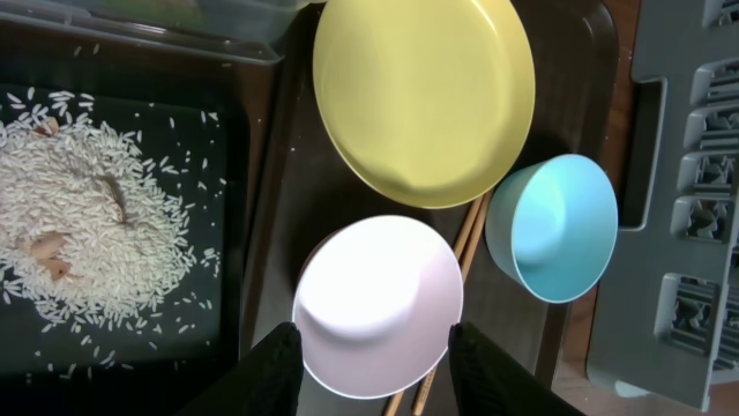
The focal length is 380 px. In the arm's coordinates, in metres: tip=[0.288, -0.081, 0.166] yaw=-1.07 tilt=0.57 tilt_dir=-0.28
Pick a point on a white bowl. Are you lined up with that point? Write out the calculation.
White bowl: pixel (375, 306)
Going straight down, the gripper lands at: (266, 242)
Gap right in the picture ≈ 0.081 m
Gap up in the picture ≈ -0.054 m
Picture right, in the arm's axes = (cos(yaw), sin(yaw)) = (cos(-1.07), sin(-1.07)) = (0.480, -0.877)
Picture up, in the arm's axes = (-sin(yaw), cos(yaw)) = (0.877, 0.480)
Move = gap right · picture right + gap up · picture up = 0.081 · (0.480, -0.877) + (-0.054) · (0.877, 0.480) = (-0.008, -0.097) m
Goal = tip + move = (0.288, -0.081) + (-0.008, -0.097) = (0.280, -0.178) m
Length of the move = √((-0.008)² + (-0.097)²) = 0.097 m
Lined up (within 0.02 m)? 0.097 ≥ 0.02, so no
